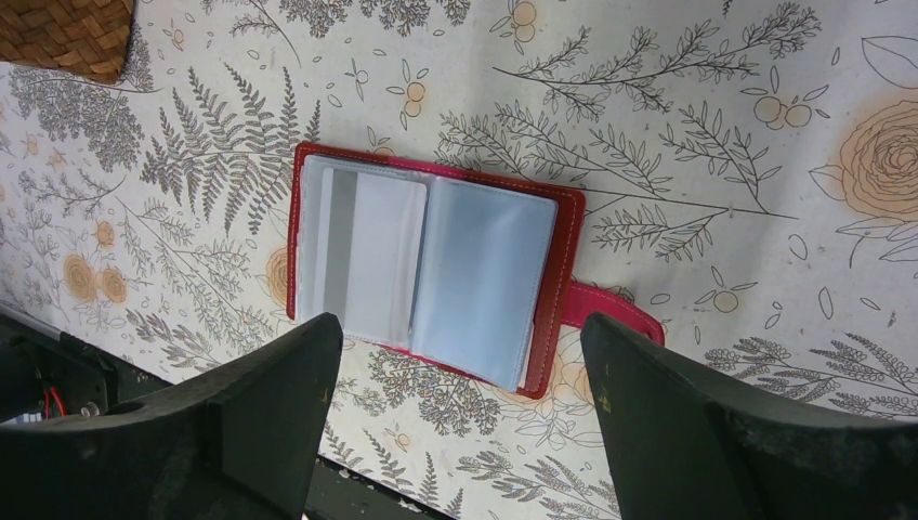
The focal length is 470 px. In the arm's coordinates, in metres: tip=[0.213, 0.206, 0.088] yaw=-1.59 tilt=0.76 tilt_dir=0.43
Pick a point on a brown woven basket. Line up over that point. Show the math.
Brown woven basket: pixel (68, 35)
Going straight down, the gripper lands at: (523, 276)
Offset right in the picture ≈ -0.270 m
Offset up in the picture ≈ 0.128 m
Picture right, in the arm's axes = (cos(yaw), sin(yaw)) = (cos(-1.59), sin(-1.59)) = (-0.019, -1.000)
Picture up, in the arm's axes = (-sin(yaw), cos(yaw)) = (1.000, -0.019)
Move = offset right · picture right + offset up · picture up = -0.270 · (-0.019, -1.000) + 0.128 · (1.000, -0.019) = (0.133, 0.268) m
Goal = tip + move = (0.213, 0.206) + (0.133, 0.268) = (0.346, 0.474) m
Distance to move = √(0.133² + 0.268²) = 0.299 m
Lined up before the move (within 0.02 m)? 0.299 ≥ 0.02, so no
